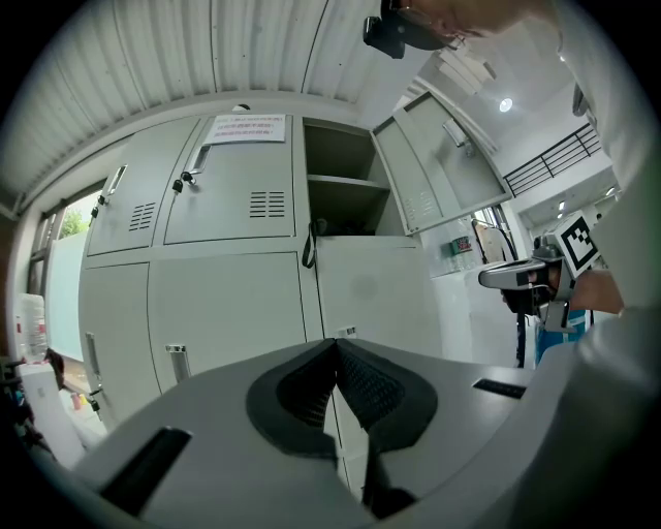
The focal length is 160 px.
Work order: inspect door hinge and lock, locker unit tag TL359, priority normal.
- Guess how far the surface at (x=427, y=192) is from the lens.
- 331 millimeters
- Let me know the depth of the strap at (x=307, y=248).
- 279 millimeters
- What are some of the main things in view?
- Lockers, a gripper, a paper sign, a person, a railing
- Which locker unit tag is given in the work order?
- The work order gives the locker unit tag as TL359.
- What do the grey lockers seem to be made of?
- Painted metal
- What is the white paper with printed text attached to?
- An upper locker door
